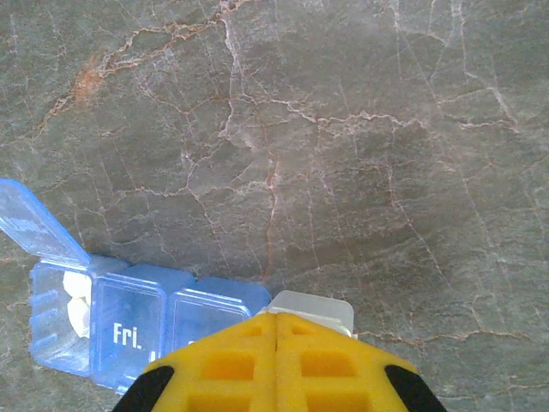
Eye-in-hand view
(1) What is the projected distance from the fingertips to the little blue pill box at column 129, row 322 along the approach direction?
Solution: 0.6 inches
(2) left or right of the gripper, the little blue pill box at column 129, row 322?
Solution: left
